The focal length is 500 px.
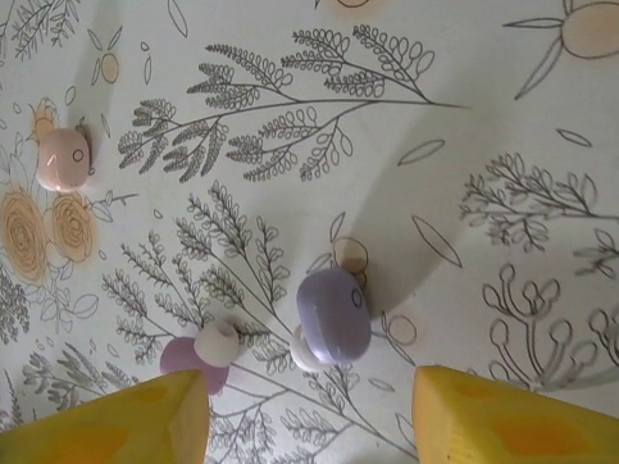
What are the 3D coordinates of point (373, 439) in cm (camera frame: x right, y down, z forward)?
(1.6, 5.1, 12.6)

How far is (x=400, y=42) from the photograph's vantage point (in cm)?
9.9

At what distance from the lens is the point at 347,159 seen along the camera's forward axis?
0.370ft

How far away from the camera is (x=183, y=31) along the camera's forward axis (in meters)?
0.133

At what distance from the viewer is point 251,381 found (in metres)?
0.147

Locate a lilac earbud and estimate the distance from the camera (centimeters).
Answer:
(333, 315), 10.9 centimeters

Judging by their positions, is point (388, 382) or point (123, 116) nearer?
point (388, 382)

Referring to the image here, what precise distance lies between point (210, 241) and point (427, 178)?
68 mm

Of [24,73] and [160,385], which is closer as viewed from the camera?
[160,385]

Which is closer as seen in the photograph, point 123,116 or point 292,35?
point 292,35

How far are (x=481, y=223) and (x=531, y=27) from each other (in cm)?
3.7

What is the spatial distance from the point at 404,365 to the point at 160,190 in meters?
0.088

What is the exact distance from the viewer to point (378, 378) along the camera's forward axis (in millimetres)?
121

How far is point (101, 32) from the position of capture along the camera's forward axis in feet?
0.502

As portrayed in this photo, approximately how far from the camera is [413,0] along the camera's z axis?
0.096 m

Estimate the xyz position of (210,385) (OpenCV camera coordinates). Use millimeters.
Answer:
(-29, 45, 150)

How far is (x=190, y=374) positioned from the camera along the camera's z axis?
0.088 metres

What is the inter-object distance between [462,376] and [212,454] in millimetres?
108
